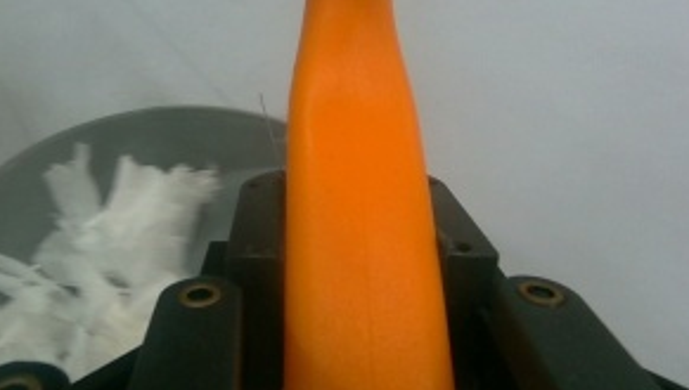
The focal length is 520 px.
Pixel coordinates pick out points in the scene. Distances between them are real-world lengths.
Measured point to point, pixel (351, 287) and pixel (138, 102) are 219 mm apart.
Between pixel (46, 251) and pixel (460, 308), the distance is 176 mm.
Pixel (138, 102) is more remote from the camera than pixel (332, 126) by 168 mm.
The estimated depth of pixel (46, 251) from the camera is 193 mm.
